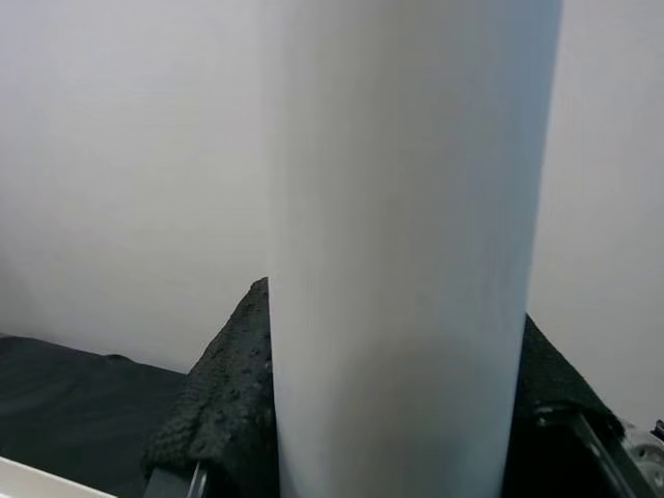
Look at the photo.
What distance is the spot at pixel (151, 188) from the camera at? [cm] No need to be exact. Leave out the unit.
54
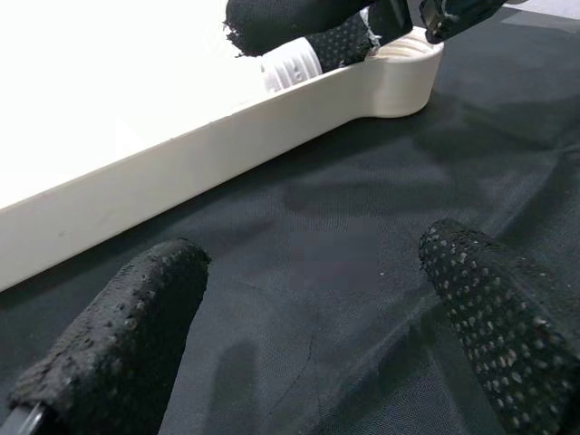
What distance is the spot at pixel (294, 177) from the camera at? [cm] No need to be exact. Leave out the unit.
21
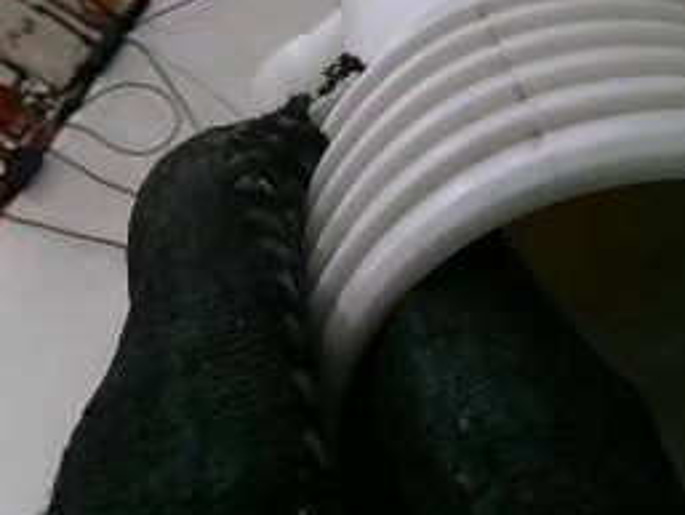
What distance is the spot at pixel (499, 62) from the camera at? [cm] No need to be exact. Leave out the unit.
7
